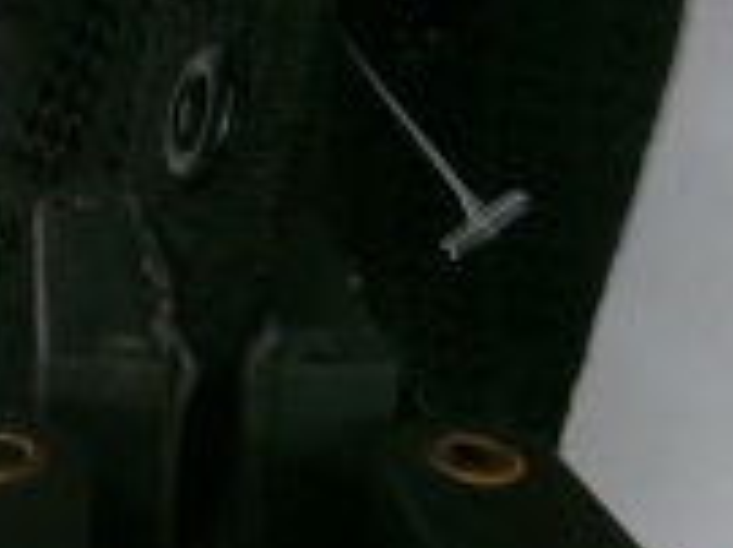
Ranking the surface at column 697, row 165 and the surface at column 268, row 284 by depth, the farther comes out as the surface at column 697, row 165.
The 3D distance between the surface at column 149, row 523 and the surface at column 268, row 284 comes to 2.1 centimetres.
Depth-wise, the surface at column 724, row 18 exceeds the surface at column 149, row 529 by 12.1 centimetres.
